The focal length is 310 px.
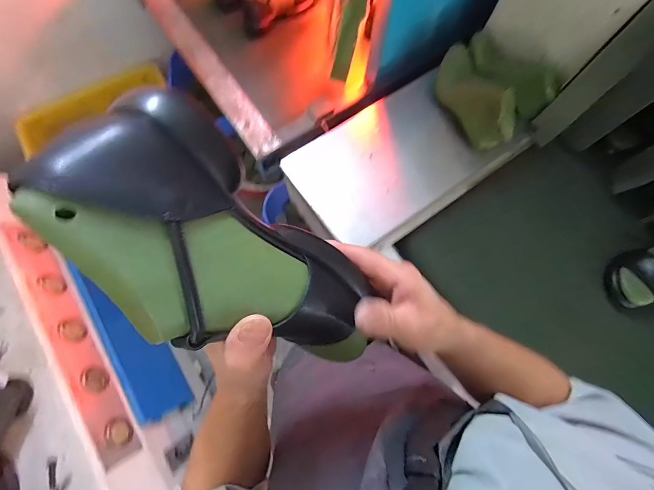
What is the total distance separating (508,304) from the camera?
890mm

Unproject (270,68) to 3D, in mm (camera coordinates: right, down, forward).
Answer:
(-168, -529, 938)

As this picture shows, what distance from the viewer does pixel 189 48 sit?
2.802 feet

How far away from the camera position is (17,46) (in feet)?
3.81

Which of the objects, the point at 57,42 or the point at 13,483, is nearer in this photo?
the point at 13,483

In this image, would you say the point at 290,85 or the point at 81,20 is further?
the point at 81,20

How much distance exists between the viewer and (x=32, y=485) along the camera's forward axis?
64.4 cm

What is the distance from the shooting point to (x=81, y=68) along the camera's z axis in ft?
3.65

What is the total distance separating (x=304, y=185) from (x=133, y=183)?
1.691 feet

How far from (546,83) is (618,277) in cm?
41.1

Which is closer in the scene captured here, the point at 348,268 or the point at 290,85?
the point at 348,268

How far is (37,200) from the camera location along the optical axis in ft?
0.45

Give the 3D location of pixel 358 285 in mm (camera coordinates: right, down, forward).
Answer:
(25, 32, 249)

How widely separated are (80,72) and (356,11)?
1058 millimetres

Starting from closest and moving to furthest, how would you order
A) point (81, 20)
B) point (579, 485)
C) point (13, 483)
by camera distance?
point (579, 485) < point (13, 483) < point (81, 20)

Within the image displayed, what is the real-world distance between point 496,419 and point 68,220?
32.3 cm

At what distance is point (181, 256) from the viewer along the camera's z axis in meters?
0.16

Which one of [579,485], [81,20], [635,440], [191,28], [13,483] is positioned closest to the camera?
[579,485]

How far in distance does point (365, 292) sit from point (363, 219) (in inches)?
16.26

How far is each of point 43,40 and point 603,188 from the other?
1.69m

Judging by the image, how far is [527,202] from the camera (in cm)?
76.3

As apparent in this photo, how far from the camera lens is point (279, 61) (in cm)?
93.1

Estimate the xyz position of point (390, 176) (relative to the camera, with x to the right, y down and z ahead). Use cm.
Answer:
(13.3, -14.6, 66.1)
